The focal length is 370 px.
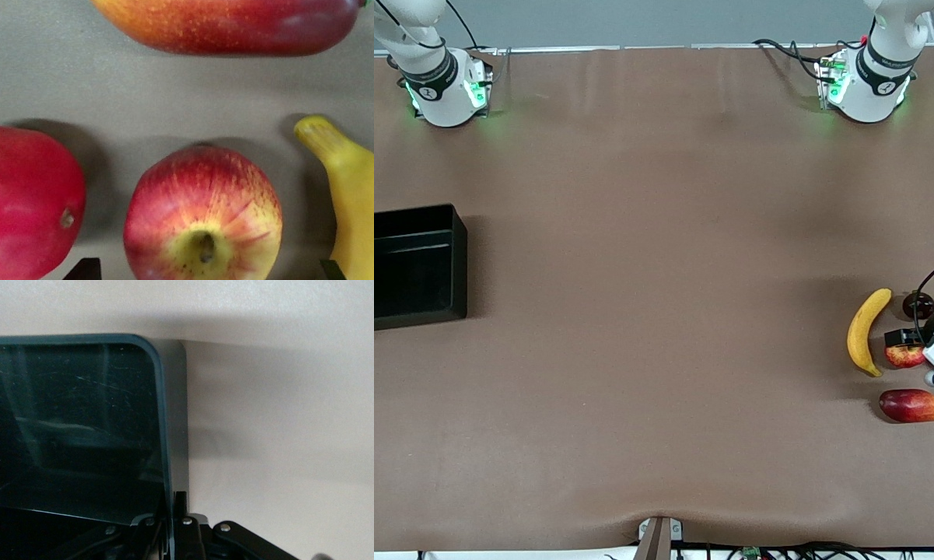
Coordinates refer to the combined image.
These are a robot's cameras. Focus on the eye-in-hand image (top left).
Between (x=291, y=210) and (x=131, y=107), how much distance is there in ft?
0.354

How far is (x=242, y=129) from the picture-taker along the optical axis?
200 millimetres

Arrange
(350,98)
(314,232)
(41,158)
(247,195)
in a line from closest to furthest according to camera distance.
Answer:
(247,195) < (41,158) < (350,98) < (314,232)

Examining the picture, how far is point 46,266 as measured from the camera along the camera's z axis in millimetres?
174

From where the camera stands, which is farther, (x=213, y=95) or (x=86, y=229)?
(x=86, y=229)

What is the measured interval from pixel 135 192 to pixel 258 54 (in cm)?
7.9

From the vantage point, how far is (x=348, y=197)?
175 mm

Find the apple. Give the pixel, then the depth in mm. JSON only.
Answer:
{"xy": [203, 239], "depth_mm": 159}

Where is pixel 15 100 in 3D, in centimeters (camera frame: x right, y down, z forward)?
(-9.1, -2.1, 20.9)

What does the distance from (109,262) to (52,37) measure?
0.133 meters

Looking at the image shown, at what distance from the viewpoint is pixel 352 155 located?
6.91 inches

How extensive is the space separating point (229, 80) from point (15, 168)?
108 millimetres

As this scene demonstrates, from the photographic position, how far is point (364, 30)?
0.181 meters

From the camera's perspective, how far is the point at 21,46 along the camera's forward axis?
0.202 metres

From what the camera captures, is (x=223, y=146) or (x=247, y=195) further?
(x=223, y=146)

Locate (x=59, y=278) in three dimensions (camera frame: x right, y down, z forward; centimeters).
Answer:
(-7.7, 8.5, 23.4)

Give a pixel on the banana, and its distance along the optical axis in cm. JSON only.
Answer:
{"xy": [356, 241], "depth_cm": 17.4}

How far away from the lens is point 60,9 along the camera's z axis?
7.68 inches

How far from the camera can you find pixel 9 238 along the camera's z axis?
0.504 feet
